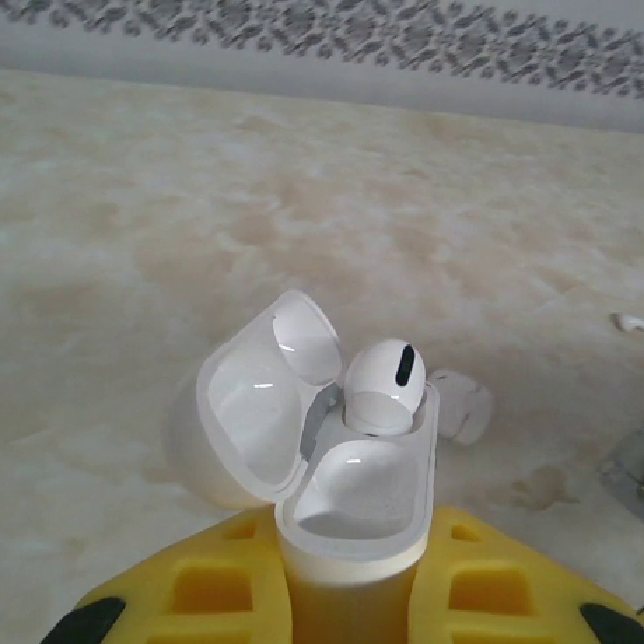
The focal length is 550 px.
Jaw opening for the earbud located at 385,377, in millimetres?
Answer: Approx. 15 millimetres.
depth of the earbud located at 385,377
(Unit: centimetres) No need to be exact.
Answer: Approx. 10 centimetres.
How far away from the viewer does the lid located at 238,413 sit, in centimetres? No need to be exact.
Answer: Approx. 8 centimetres.
